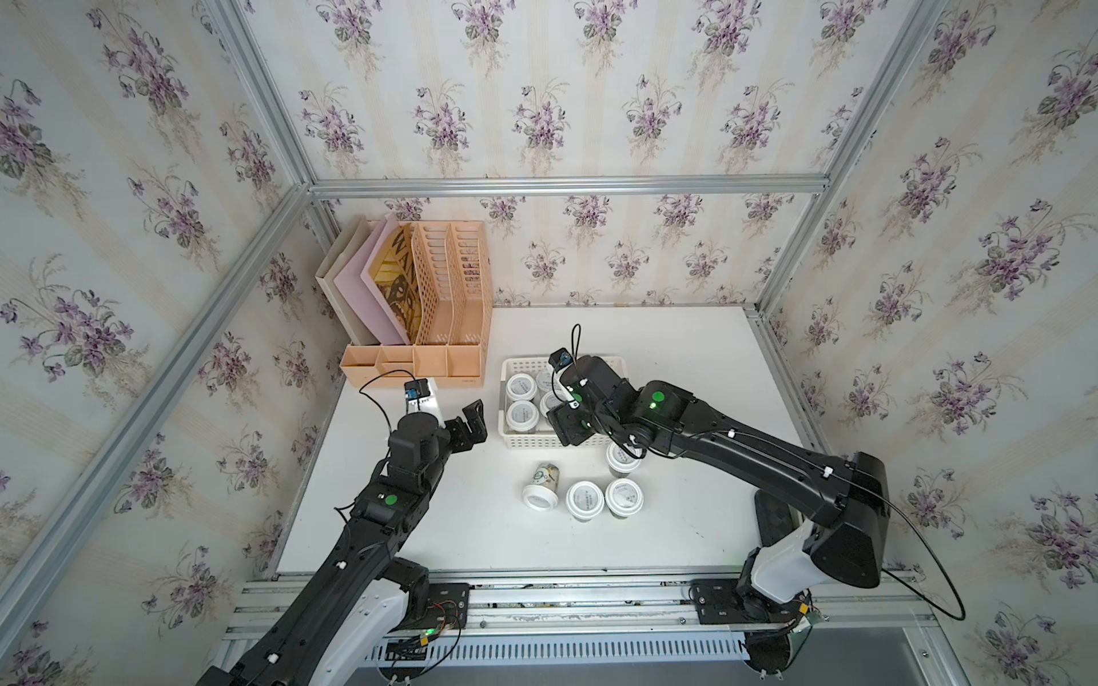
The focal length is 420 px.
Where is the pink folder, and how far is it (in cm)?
(369, 306), 93.6 cm
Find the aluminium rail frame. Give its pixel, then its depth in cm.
(530, 620), 73.5 cm
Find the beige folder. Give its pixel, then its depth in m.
(354, 324), 0.963 m
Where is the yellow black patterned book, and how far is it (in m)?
(404, 304), 1.033 m
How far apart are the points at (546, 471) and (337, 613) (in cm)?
45.5
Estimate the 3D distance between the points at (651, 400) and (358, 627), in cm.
48.6
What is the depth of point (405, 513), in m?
0.549
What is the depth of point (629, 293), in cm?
124.7
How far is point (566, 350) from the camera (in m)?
0.675
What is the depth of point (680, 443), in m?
0.491
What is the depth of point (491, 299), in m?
1.246
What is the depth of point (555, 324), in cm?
122.5
